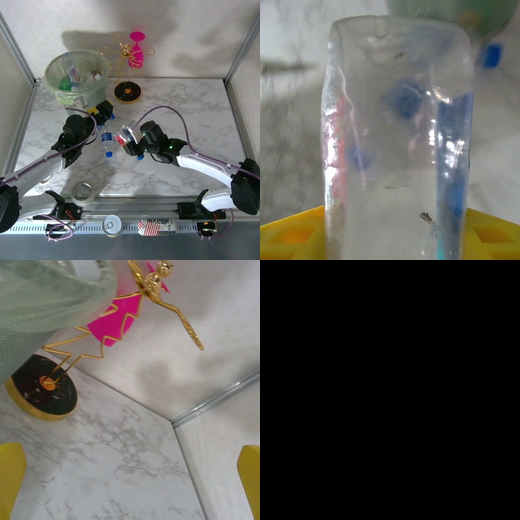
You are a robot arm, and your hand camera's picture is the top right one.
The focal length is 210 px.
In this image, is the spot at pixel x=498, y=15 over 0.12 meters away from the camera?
Yep.
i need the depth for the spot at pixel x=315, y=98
0.316 meters.
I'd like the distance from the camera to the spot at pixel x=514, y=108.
0.268 meters.
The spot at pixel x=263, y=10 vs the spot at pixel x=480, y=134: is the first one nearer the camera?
Nope.
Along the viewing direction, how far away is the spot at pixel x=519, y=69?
0.293 meters.
